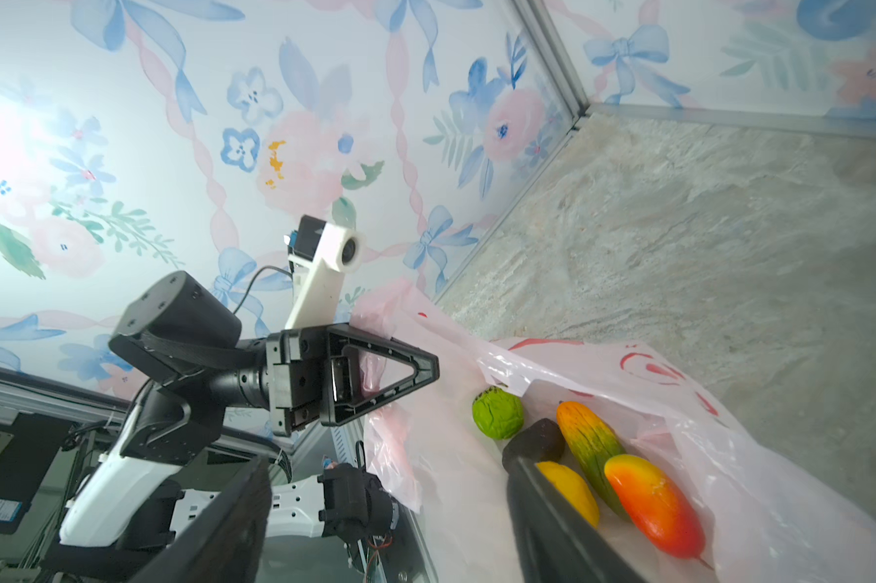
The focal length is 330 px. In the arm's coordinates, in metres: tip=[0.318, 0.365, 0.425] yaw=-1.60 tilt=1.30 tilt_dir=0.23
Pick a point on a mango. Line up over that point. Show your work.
Mango: at (658, 508)
Spot straight below the gripper: (670, 564)
Offset right in the picture ≈ 0.018 m, after correcting for the viewing angle (in raw pixels, the point is left of the landing spot)
Offset up in the picture ≈ 0.033 m
Picture right, in the arm's axes = (cos(yaw), sin(yaw)) = (cos(-1.60), sin(-1.60)) = (-0.029, -1.000)
Picture up, in the arm's axes = (-sin(yaw), cos(yaw)) = (1.000, -0.029)
Move = offset right · picture right + offset up · picture up = 0.018 · (-0.029, -1.000) + 0.033 · (1.000, -0.029) = (0.032, -0.019) m
Target = tip + move = (0.318, 0.365) + (0.032, -0.019) = (0.350, 0.346) m
Length of the move = √(0.032² + (-0.019)²) = 0.037 m
Lined up already (within 0.02 m)? 0.037 ≥ 0.02, so no
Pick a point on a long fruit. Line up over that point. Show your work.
Long fruit: at (593, 442)
Spot straight below the gripper: (670, 564)
Offset right in the picture ≈ -0.018 m
Offset up in the picture ≈ 0.097 m
Picture right, in the arm's axes = (cos(yaw), sin(yaw)) = (cos(-1.60), sin(-1.60)) = (-0.029, -1.000)
Picture up, in the arm's axes = (-sin(yaw), cos(yaw)) = (1.000, -0.029)
Move = offset right · picture right + offset up · picture up = -0.018 · (-0.029, -1.000) + 0.097 · (1.000, -0.029) = (0.098, 0.015) m
Target = tip + move = (0.318, 0.365) + (0.098, 0.015) = (0.416, 0.380) m
Length of the move = √(0.098² + 0.015²) = 0.099 m
Lined up already (within 0.02 m)? 0.099 ≥ 0.02, so no
